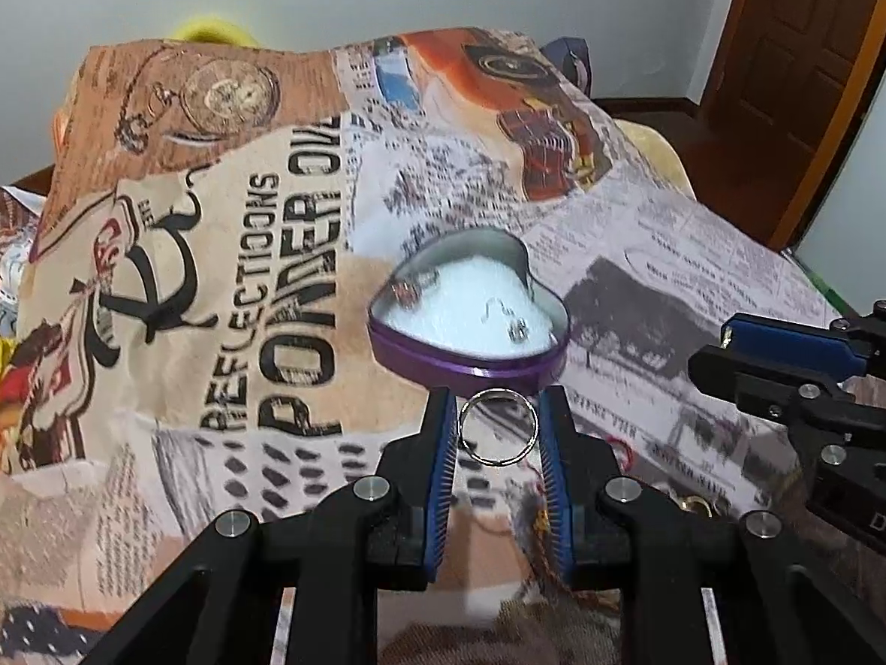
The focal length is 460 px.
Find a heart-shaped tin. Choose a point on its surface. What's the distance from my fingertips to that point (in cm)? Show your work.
Where the fingertips would meet: pixel (499, 405), depth: about 13.1 cm
Heart-shaped tin: pixel (421, 362), depth: about 21.5 cm
Forward = object depth - fingertip depth = 21.5 - 13.1 = 8.4 cm
Right of the fingertips: about -3.7 cm
Down from the fingertips: about 0.2 cm
Distance = sqrt(forward^2 + right^2 + down^2) = sqrt(8.4^2 + (-3.7)^2 + 0.2^2) = 9.2 cm
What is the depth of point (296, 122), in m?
0.468
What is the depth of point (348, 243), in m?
0.263
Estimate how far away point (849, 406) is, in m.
0.098
